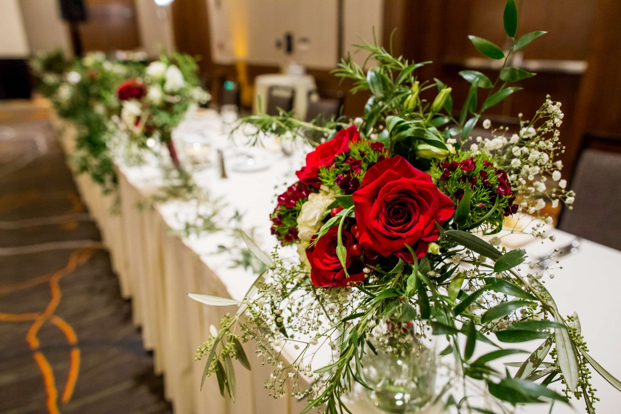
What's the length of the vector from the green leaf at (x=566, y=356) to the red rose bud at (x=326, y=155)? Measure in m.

0.289 meters.

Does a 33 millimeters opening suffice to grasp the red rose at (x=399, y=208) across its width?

No.

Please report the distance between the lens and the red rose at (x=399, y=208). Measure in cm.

48.3 centimeters.

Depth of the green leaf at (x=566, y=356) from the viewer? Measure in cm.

43.3 centimeters.

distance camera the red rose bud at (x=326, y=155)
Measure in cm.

56.6 centimeters.

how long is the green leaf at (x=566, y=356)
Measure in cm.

6.4 centimeters.

